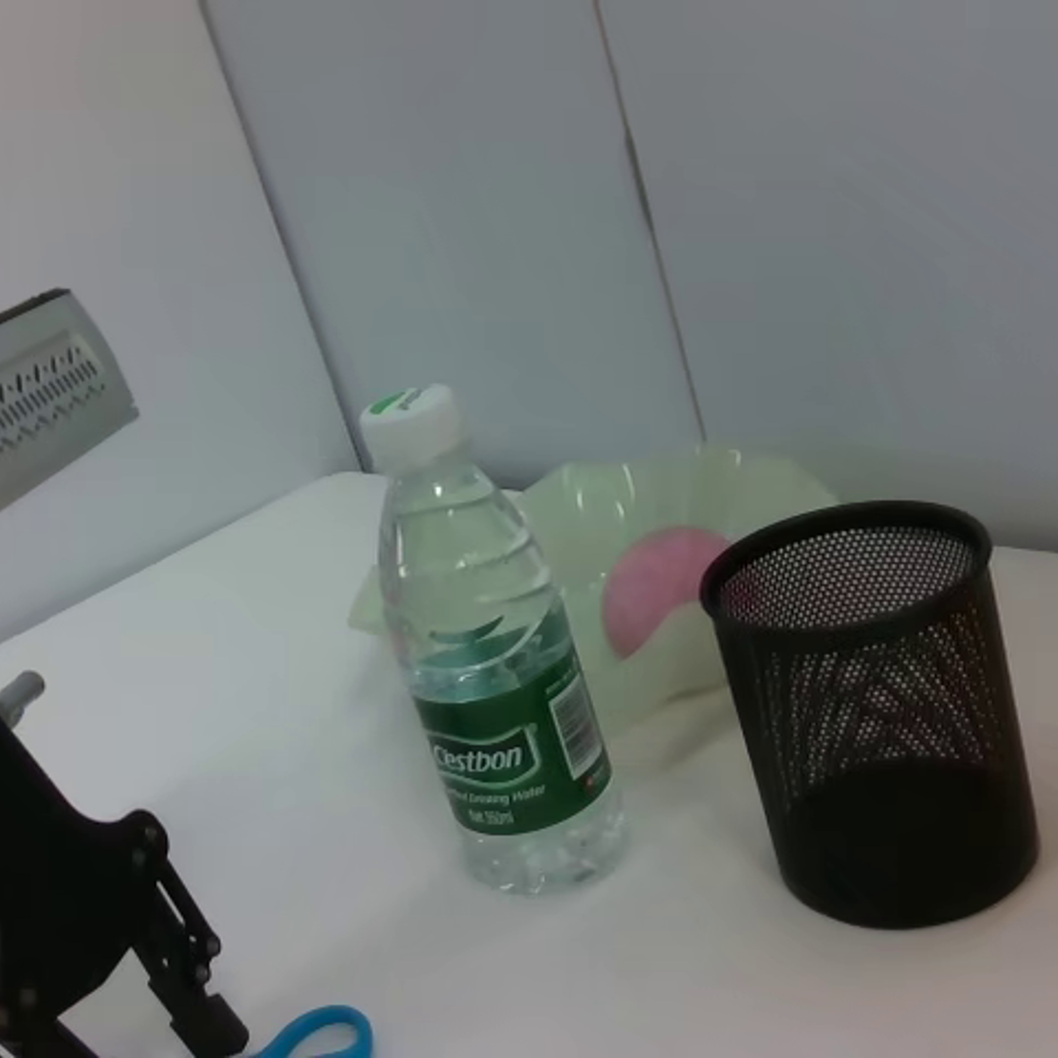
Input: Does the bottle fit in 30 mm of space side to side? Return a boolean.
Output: false
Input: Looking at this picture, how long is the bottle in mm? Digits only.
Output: 179
